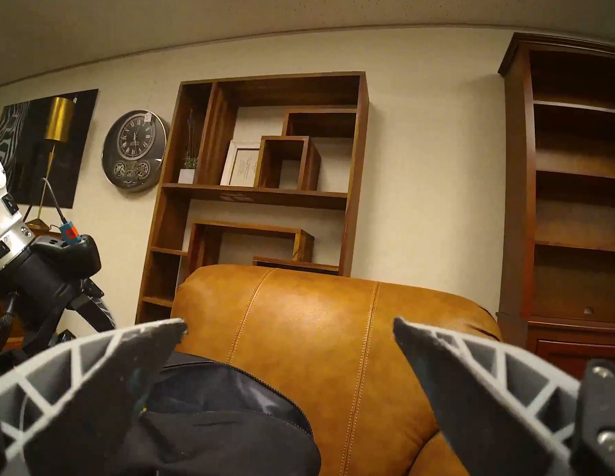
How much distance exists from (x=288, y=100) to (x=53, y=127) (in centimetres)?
181.1

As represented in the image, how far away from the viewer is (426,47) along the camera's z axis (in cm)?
187.8

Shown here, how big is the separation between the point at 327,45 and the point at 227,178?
1.059m

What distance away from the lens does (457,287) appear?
166.2cm

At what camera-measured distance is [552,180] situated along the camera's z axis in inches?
57.66

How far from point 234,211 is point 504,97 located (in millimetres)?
1672

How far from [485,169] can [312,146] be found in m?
0.908

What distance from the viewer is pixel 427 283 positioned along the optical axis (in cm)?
169.7

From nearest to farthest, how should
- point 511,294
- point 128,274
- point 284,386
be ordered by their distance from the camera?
point 284,386, point 511,294, point 128,274

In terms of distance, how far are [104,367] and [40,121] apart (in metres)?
3.708

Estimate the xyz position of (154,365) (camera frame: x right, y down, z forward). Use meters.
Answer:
(-0.043, 0.037, 0.090)

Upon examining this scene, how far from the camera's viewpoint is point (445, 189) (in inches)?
68.65

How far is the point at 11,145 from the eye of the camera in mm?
2746

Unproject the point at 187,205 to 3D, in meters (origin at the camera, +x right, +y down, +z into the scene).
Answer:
(-0.770, -0.209, 2.093)

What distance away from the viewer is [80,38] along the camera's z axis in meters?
2.257

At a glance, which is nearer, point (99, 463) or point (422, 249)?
point (99, 463)

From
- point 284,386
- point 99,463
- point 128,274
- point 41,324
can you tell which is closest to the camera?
point 99,463

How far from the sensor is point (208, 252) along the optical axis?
192.6 cm

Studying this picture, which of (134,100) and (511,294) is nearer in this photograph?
(511,294)

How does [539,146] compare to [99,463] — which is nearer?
[99,463]

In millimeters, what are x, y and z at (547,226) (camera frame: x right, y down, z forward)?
(1194, -55, 1580)

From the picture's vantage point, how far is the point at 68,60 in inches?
101.59

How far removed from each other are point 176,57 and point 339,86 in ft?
4.586
